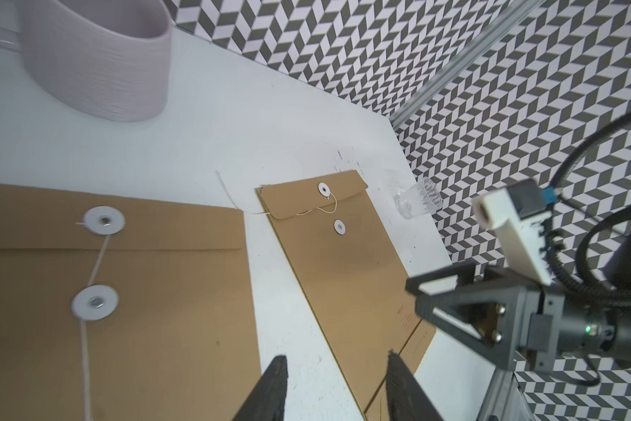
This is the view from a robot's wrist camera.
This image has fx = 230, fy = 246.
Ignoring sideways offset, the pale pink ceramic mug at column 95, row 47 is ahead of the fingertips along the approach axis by 156 mm.
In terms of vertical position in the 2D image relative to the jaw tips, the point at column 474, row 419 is further down.
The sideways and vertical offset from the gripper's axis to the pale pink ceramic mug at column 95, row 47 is 175 mm to the left and 121 mm up.
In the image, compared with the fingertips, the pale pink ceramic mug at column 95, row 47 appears higher.
